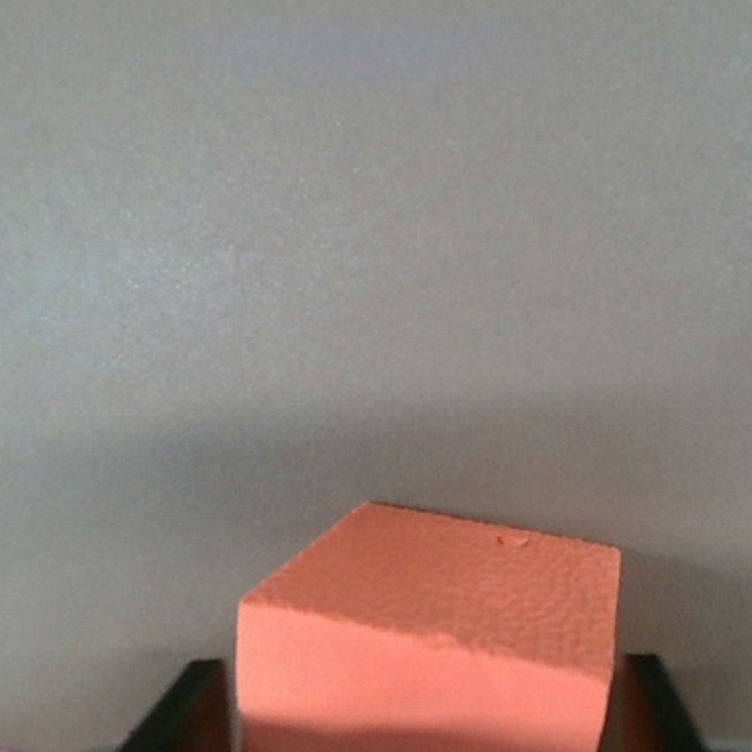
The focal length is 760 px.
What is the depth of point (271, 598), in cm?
12.2
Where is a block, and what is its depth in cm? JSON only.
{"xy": [425, 653], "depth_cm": 11.6}
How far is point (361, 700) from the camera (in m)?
0.119
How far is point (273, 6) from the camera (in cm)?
16.3
